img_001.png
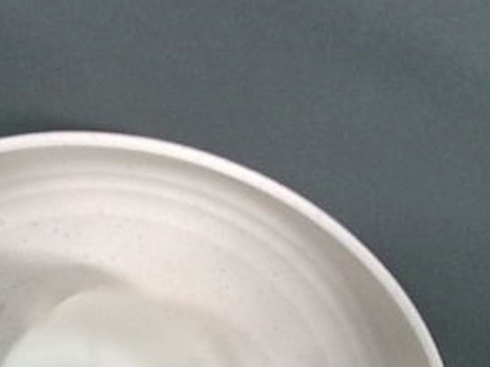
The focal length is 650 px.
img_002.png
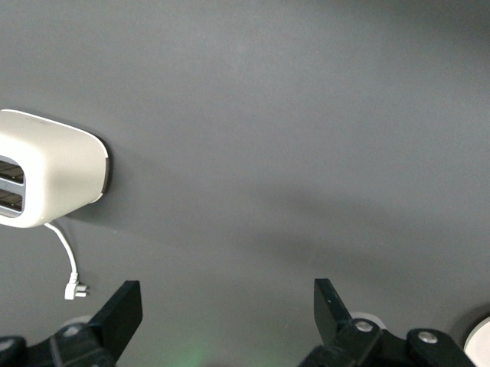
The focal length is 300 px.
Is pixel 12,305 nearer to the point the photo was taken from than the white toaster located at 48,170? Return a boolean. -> false
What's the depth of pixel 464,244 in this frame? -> 50.9 cm
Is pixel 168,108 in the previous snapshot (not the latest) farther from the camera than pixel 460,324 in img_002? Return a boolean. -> false
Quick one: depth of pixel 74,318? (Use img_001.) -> 17.3 cm
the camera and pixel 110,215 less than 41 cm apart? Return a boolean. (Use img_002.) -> false
